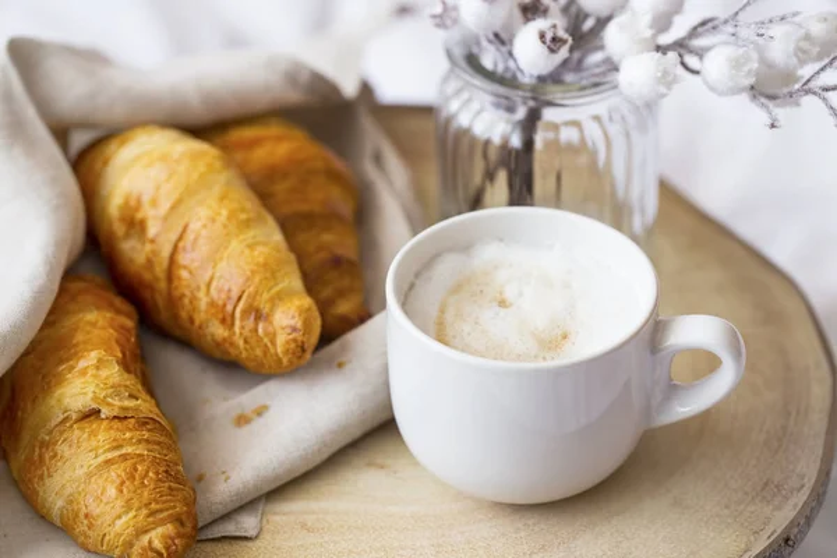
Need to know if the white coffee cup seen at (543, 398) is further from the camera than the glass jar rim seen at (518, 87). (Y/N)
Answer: N
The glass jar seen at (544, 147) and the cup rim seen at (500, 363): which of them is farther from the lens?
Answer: Farther: the glass jar
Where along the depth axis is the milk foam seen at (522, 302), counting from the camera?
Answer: 53.2 centimetres or so.
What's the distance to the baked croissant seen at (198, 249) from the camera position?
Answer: 58.5 centimetres, roughly.
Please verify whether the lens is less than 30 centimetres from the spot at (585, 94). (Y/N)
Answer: N
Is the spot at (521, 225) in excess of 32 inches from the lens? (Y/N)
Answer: N
